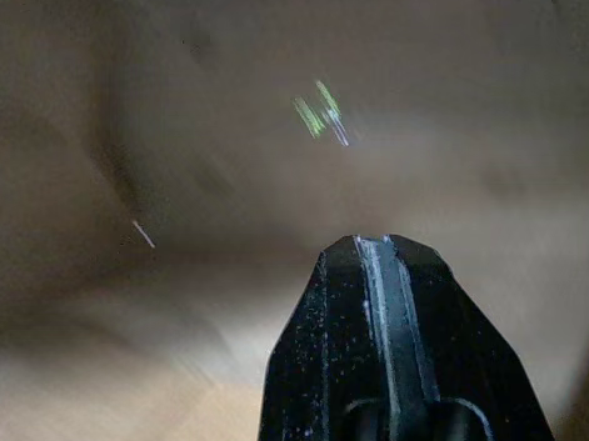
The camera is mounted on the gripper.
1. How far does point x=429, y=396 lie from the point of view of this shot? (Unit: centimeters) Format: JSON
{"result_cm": 6.0}
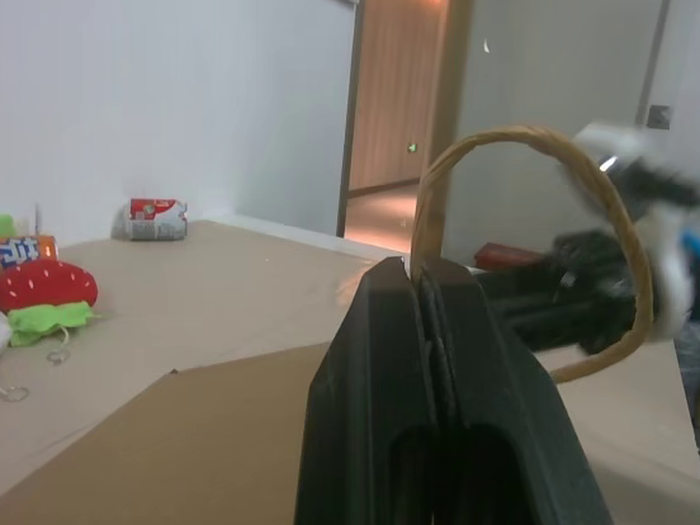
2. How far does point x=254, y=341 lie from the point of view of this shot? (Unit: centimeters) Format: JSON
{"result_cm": 49.2}
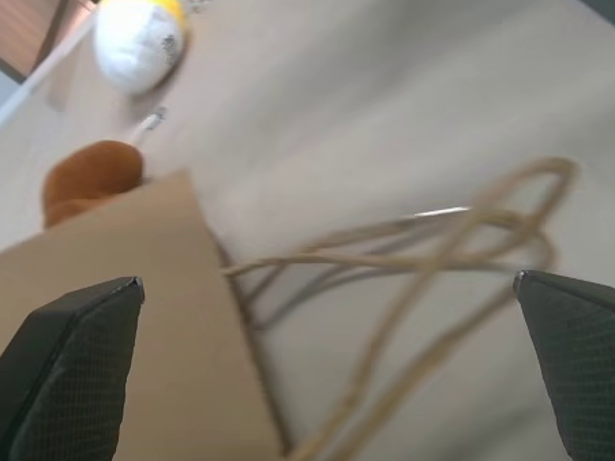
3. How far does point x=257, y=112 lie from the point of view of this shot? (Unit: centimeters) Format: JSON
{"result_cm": 28.1}
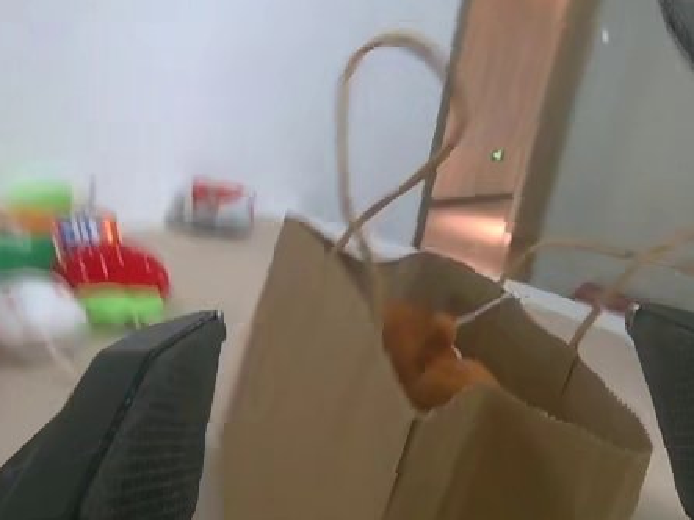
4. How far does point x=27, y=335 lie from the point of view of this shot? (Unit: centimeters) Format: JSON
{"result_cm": 41.1}
